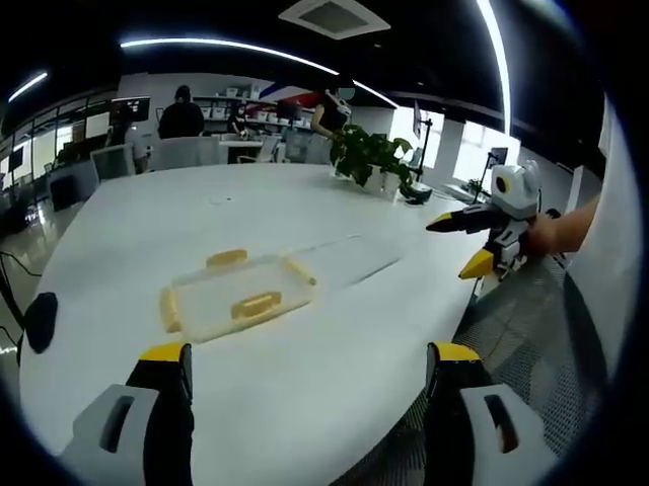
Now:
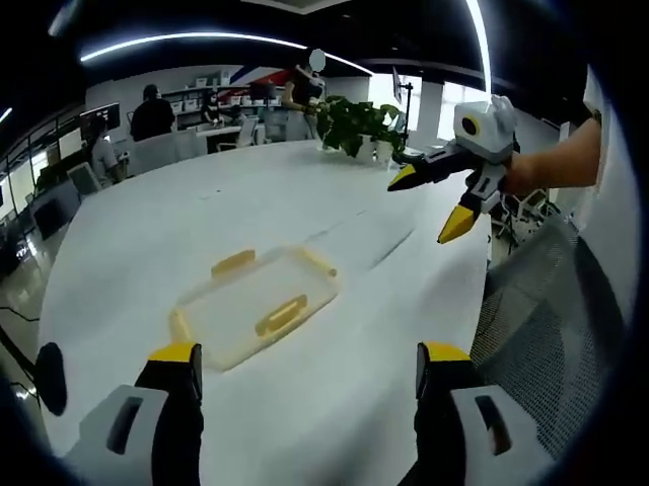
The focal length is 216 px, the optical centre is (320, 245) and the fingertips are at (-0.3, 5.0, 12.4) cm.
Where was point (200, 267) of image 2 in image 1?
[196, 258]
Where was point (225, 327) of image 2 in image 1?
[207, 309]
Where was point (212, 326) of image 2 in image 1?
[197, 306]
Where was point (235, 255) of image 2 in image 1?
[229, 251]
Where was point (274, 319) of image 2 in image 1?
[247, 306]
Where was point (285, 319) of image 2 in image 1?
[258, 309]
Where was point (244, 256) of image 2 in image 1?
[237, 254]
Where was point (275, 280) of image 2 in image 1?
[259, 279]
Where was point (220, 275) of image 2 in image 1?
[213, 267]
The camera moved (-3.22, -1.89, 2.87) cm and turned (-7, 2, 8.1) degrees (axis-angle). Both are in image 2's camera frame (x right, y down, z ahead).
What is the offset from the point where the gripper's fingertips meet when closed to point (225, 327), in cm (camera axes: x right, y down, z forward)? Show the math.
Match in image 1: (207, 309)
Lens distortion: noticeable, but triangulation still works here
With the camera's turn undone = (207, 309) rotated by (7, -2, -8.1) degrees = (209, 298)
Parallax in y = 298 - 327 = -29 px
Pixels from centre = 298 - 245 = 53 px
Depth = (focal length * move down - pixels from centre * move ahead) / parallax = (216 * (-1.89) - 53 * 2.87) / (-29) = (-408.24 - 152.11) / (-29) = -560.35 / (-29) = 19.3 cm
Right of the camera ~ -9.6 cm
Down from the camera ~ 8.3 cm
From the fingertips = (right, down, depth) - fingertips = (-9.6, 8.3, 19.3) - (-0.3, 5.0, 12.4) = (-9.3, 3.3, 6.9) cm
Would the fingertips close on that exact spot? no
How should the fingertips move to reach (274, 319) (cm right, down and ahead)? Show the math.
Match in image 1: (247, 306)
Lens distortion: small
With the camera's turn undone = (247, 306) rotated by (7, -2, -8.1) degrees = (248, 289)
Parallax in y = 289 - 319 = -30 px
Pixels from centre = 289 - 245 = 44 px
Depth = (focal length * move down - pixels from centre * move ahead) / parallax = (216 * (-1.89) - 44 * 2.87) / (-30) = (-408.24 - 126.28) / (-30) = -534.52 / (-30) = 17.8 cm
Right of the camera ~ -4.0 cm
Down from the camera ~ 6.5 cm
From the fingertips = (right, down, depth) - fingertips = (-4.0, 6.5, 17.8) - (-0.3, 5.0, 12.4) = (-3.7, 1.5, 5.4) cm
Would the fingertips close on that exact spot? no
